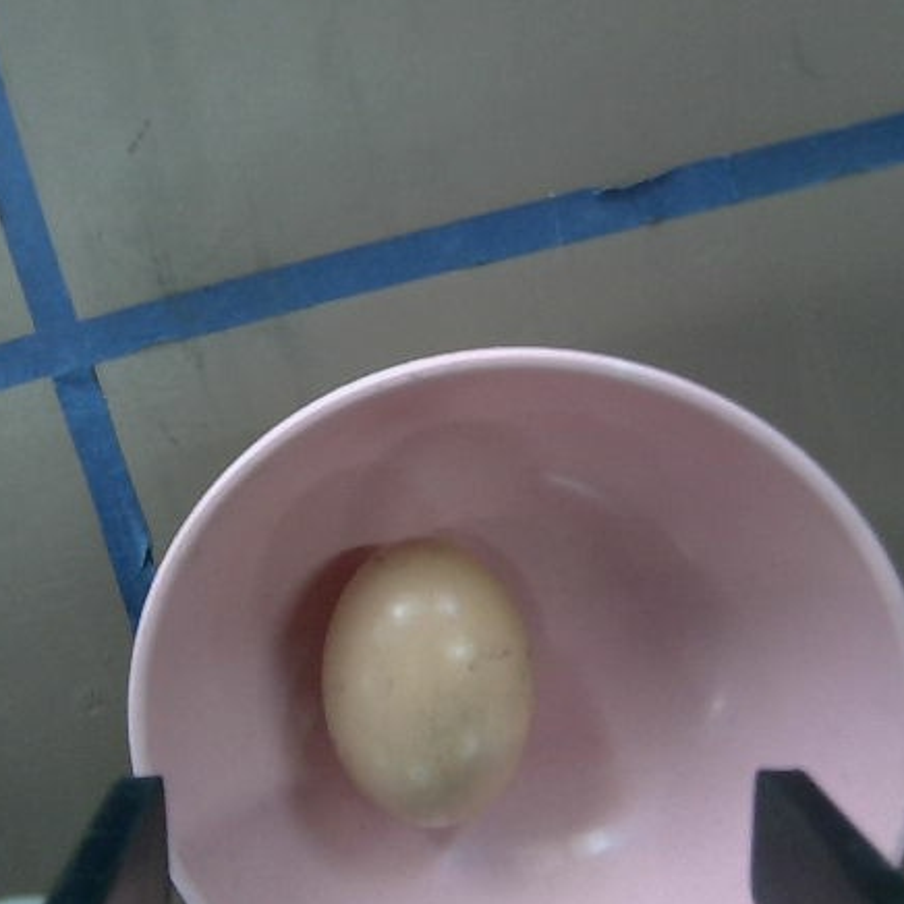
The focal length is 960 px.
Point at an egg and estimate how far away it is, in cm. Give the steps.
Position in the image: (426, 654)
Endpoints: (427, 540), (427, 826)
Apparent size = 826 - 540 = 286 px
True size: about 5.6 cm
Depth = focal length * true size / apparent size = 960 * 5.6 / 286 = 18.8 cm
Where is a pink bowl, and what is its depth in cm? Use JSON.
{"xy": [726, 633], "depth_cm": 19.3}
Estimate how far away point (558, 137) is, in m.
0.20
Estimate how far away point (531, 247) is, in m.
0.20
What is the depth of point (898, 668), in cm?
15.7
